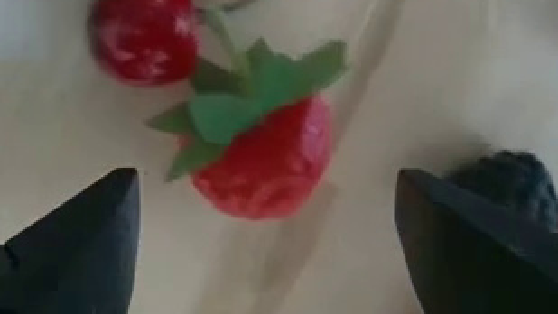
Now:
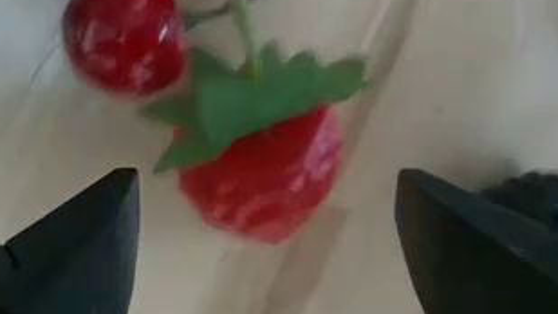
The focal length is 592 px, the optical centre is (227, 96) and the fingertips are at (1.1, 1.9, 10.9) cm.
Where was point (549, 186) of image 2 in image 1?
[518, 165]
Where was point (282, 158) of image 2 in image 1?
[288, 142]
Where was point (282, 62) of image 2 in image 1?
[285, 54]
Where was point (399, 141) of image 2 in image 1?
[386, 124]
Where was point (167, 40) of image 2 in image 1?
[181, 33]
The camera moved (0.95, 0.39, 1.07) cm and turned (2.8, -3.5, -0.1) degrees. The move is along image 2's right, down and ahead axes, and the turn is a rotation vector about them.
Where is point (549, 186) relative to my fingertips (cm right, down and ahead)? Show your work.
In image 1: (518, 165)
Lens distortion: small
Corrected for the turn = (518, 165) rotated by (-2.8, 3.5, 0.1) degrees = (566, 198)
Shift in x = 566 - 549 = 17 px
Pixels from centre = 566 - 227 = 339 px
Depth = (focal length * move right - pixels from centre * move ahead) / shift = (592 * 0.95 - 339 * 1.07) / 17 = (562.4 - 362.73) / 17 = 199.67 / 17 = 11.7 cm
Right of the camera = (x - centre x) * depth / focal length = (549 - 227) * 11.7 / 592 = 6.4 cm
Down from the camera = (y - centre y) * depth / focal length = (186 - 96) * 11.7 / 592 = 1.8 cm
From the fingertips = (right, down, depth) - fingertips = (6.4, 1.8, 11.7) - (1.1, 1.9, 10.9) = (5.3, -0.1, 0.8) cm
Would closing now pinch that exact spot? no
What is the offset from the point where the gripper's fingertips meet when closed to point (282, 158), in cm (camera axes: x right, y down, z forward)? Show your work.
In image 1: (288, 142)
Lens distortion: small
Corrected for the turn = (288, 142) rotated by (-2.8, 3.5, 0.1) degrees = (325, 172)
Shift in x = 325 - 282 = 43 px
Pixels from centre = 325 - 227 = 98 px
Depth = (focal length * move right - pixels from centre * move ahead) / shift = (592 * 0.95 - 98 * 1.07) / 43 = (562.4 - 104.86) / 43 = 457.54 / 43 = 10.6 cm
Right of the camera = (x - centre x) * depth / focal length = (282 - 227) * 10.6 / 592 = 1.0 cm
Down from the camera = (y - centre y) * depth / focal length = (158 - 96) * 10.6 / 592 = 1.1 cm
From the fingertips = (right, down, depth) - fingertips = (1.0, 1.1, 10.6) - (1.1, 1.9, 10.9) = (-0.1, -0.8, -0.3) cm
Would closing now pinch that exact spot? yes
